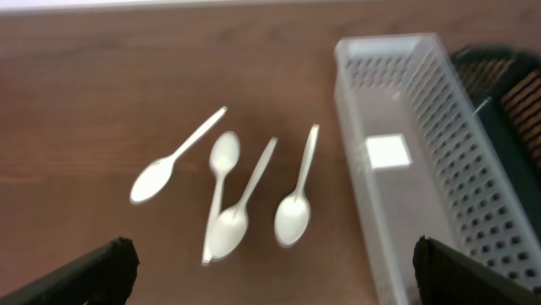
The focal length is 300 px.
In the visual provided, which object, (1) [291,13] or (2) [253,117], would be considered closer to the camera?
(2) [253,117]

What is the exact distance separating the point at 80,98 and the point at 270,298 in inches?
15.42

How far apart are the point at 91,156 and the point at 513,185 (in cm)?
53.9

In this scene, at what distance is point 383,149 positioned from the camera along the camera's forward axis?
392mm

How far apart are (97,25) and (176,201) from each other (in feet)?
1.238

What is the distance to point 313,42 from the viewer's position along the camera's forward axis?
491 millimetres

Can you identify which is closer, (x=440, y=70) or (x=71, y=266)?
(x=71, y=266)

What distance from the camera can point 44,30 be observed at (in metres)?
0.516

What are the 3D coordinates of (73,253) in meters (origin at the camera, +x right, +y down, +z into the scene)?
(-0.225, 0.115, 0.338)

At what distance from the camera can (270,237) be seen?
13.55 inches

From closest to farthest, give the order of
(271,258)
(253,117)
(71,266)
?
(71,266)
(271,258)
(253,117)

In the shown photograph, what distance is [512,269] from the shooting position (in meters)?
0.262

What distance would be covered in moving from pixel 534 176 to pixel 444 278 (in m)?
0.400

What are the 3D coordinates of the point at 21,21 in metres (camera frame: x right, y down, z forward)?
(-0.449, -0.236, 0.528)

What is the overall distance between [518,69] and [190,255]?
46.0cm

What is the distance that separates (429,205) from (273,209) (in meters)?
0.186

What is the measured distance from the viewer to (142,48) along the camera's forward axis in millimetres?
491

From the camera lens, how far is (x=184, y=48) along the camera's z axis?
49.0 centimetres

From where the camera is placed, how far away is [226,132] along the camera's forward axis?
0.411 m

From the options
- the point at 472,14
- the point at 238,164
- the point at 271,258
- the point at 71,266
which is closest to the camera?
the point at 71,266

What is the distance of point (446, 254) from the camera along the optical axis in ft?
0.260

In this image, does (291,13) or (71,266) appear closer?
(71,266)

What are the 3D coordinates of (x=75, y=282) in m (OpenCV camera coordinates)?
(-0.047, 0.031, 0.071)
